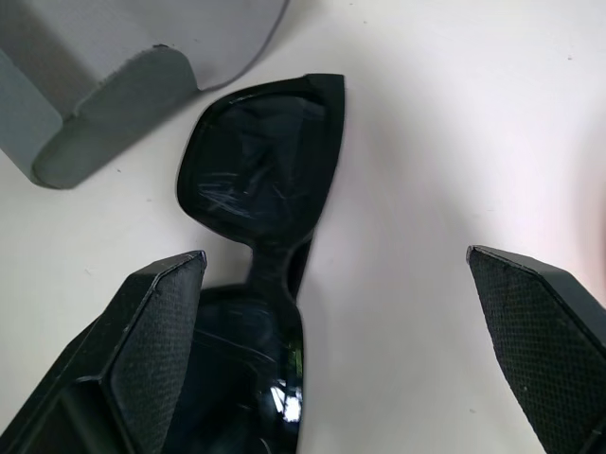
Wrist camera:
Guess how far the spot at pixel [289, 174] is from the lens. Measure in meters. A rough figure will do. 0.12 m
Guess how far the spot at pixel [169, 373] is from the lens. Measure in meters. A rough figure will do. 0.07 m
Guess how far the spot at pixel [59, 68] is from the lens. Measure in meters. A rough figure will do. 0.13 m
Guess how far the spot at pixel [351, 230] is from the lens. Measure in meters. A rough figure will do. 0.14 m
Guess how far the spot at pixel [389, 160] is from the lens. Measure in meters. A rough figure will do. 0.14 m
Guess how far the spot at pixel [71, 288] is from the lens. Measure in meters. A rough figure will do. 0.12 m
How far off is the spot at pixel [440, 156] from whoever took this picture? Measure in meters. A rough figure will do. 0.15 m
